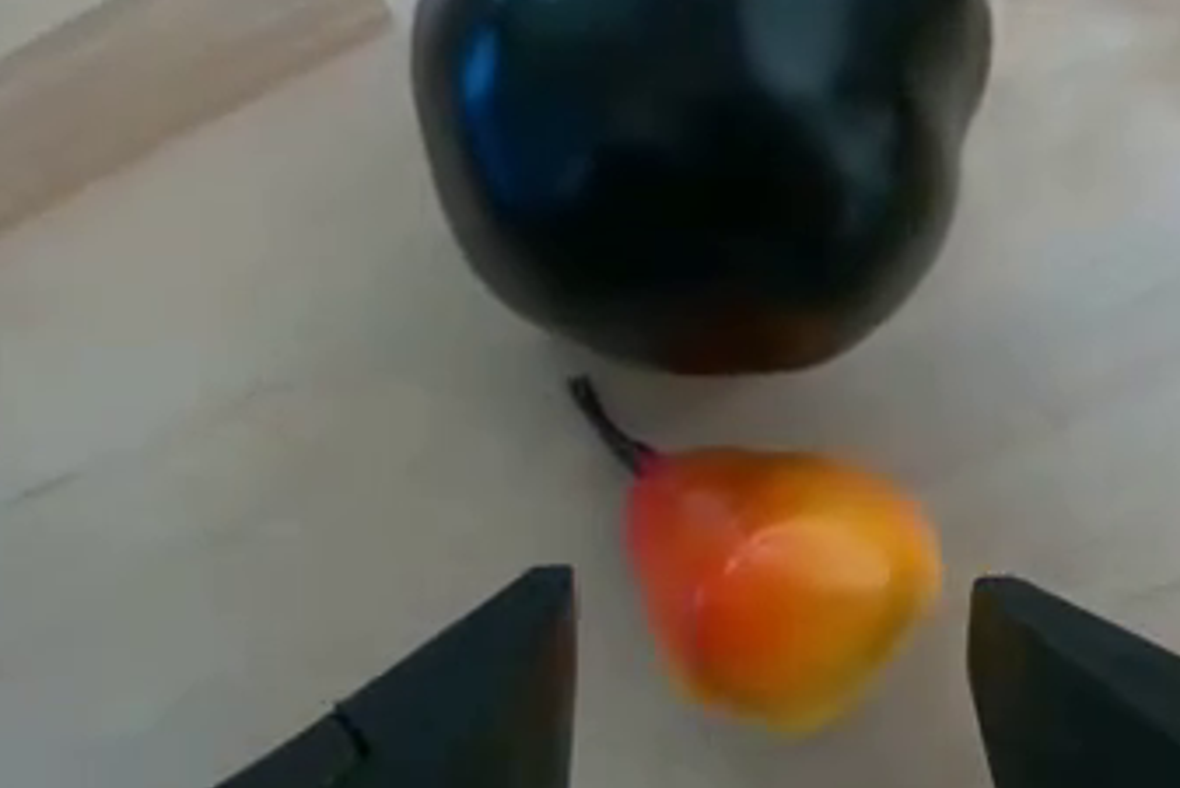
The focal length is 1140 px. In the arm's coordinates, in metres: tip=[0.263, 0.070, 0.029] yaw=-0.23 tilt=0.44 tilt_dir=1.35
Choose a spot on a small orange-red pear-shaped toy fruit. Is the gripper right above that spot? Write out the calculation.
Small orange-red pear-shaped toy fruit: at (775, 576)
Going straight down, the gripper lands at: (773, 615)
Gap right in the picture ≈ 0.000 m
Gap up in the picture ≈ 0.003 m
Picture right, in the arm's axes = (cos(yaw), sin(yaw)) = (cos(-0.23), sin(-0.23)) = (0.974, -0.228)
Picture up, in the arm's axes = (-sin(yaw), cos(yaw)) = (0.228, 0.974)
Move = gap right × picture right + gap up × picture up = 0.000 × (0.974, -0.228) + 0.003 × (0.228, 0.974) = (0.001, 0.003) m
New position = tip + move = (0.263, 0.070) + (0.001, 0.003) = (0.264, 0.073) m
Length of the move = √(0.001² + 0.003²) = 0.003 m
Lined up (within 0.02 m)? 0.003 < 0.02, so yes
